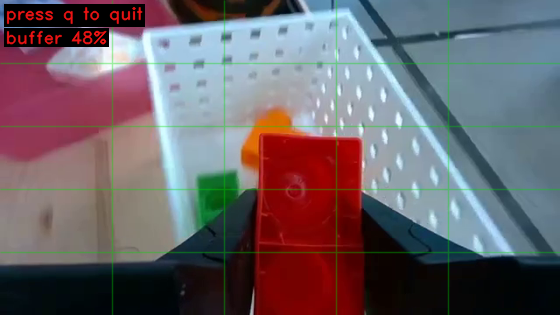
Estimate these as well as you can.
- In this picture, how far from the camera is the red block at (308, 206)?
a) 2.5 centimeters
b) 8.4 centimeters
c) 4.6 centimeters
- b)
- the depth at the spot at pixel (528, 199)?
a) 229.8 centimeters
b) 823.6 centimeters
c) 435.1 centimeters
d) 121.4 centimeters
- d)
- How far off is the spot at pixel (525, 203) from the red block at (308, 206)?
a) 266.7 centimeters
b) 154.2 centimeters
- b)
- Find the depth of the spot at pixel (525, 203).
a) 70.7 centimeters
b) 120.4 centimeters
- b)
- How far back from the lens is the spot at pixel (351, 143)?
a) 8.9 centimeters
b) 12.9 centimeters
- a)
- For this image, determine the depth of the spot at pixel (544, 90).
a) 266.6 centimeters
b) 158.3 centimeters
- b)
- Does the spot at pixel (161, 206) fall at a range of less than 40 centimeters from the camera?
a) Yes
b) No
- a)
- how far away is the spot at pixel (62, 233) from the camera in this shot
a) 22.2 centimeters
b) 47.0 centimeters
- a)
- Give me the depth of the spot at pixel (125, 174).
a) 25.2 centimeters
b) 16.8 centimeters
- a)
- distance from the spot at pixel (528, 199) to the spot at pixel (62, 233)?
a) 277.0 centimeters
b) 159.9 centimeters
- b)
